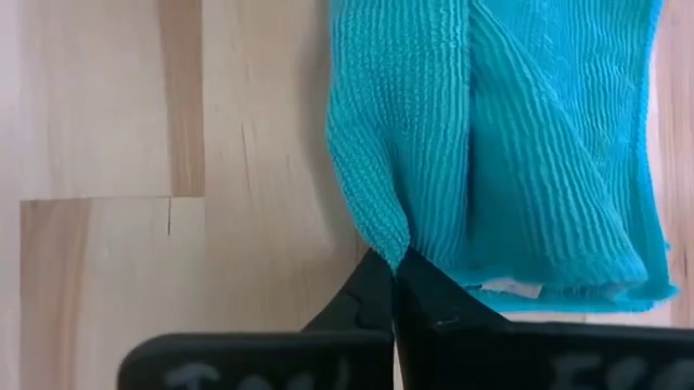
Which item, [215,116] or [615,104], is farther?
[615,104]

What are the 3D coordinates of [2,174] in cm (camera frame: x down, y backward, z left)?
(-0.5, -7.8, 7.8)

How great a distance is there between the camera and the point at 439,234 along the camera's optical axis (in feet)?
0.332

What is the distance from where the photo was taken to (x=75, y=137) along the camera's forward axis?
0.269ft

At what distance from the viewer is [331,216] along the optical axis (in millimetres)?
97

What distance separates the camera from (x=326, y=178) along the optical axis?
9.7 cm

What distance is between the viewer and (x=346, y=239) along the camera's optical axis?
0.098 meters

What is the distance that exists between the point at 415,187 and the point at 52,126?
91mm

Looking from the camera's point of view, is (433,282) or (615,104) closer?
(433,282)

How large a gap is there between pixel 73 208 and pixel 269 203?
0.045 meters

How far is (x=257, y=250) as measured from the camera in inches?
3.63

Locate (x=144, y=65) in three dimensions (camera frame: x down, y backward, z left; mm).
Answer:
(-32, -86, 50)

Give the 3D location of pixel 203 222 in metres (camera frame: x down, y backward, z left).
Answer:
(0.007, -0.089, 0.037)

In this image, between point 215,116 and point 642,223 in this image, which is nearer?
point 215,116

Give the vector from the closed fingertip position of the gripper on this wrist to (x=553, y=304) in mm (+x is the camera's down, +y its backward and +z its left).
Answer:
(16, 0, -54)

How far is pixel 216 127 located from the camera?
9.0 cm

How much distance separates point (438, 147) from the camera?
9.9cm

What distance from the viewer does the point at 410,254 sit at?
0.313 feet

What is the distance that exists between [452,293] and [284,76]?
0.226 ft

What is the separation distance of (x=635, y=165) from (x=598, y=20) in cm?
4.9

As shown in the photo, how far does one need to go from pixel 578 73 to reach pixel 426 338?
0.099 metres

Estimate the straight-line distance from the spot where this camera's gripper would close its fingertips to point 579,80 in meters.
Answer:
0.084

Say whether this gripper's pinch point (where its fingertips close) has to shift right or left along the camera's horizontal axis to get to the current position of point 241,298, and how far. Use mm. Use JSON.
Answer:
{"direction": "left", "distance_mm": 38}

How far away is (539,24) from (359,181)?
75 mm
